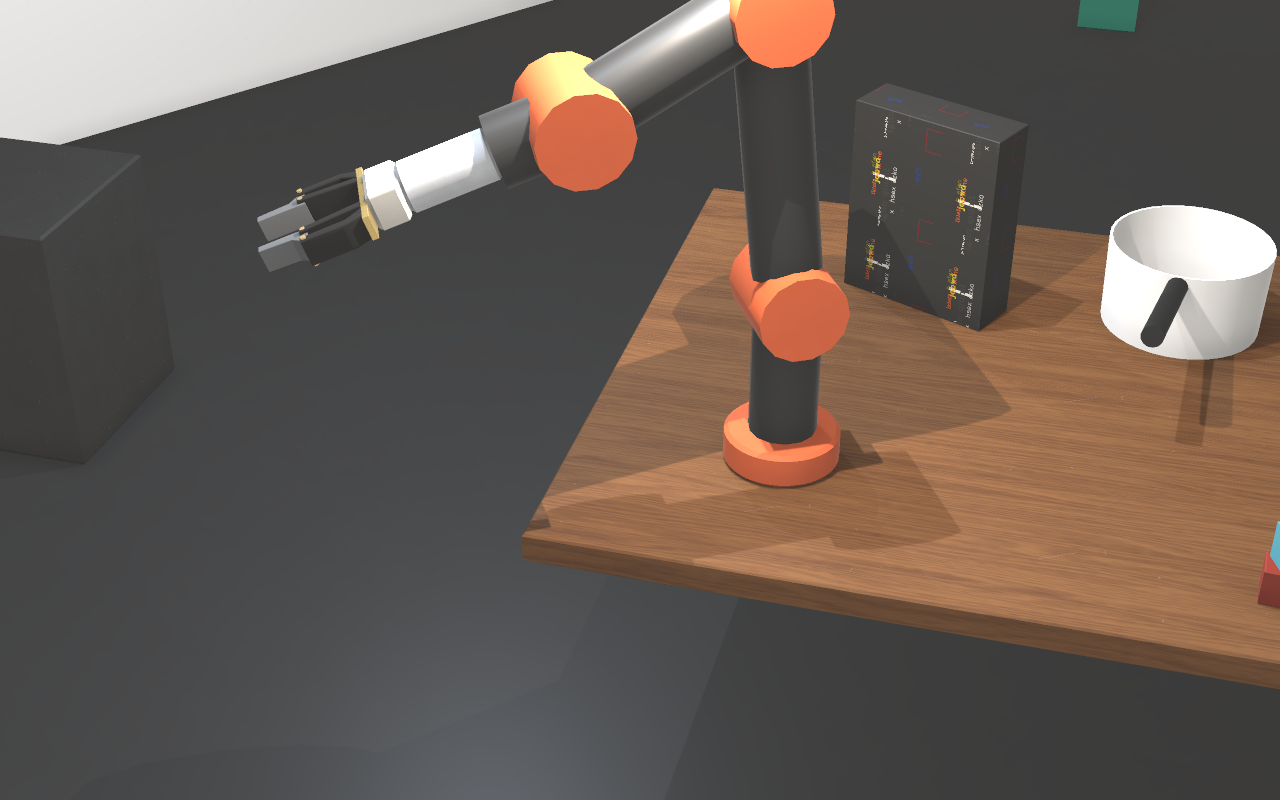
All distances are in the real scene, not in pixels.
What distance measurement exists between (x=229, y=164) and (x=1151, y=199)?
1850 mm

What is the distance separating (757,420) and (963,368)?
0.293m

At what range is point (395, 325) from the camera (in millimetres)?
3243

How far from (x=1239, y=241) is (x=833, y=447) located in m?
0.576

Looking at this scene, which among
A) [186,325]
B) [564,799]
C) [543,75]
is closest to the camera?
[543,75]

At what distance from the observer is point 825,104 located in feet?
13.279

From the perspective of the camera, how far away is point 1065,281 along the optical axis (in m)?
2.076

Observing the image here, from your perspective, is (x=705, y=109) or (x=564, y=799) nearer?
(x=564, y=799)

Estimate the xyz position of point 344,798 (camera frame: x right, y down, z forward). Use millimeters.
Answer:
(-362, 488, 2275)

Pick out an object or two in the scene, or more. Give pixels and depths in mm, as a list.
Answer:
- pot [1199,303]: 1897 mm

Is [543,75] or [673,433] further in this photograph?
[673,433]

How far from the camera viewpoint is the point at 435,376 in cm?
310.1

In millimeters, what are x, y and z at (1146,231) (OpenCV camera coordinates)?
(553, -184, 2032)

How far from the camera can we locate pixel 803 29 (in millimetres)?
1503

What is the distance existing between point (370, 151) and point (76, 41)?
63.6 cm

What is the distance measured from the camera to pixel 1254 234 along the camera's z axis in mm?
1984

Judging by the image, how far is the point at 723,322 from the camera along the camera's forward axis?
2.000 meters

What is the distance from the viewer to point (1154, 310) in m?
1.795
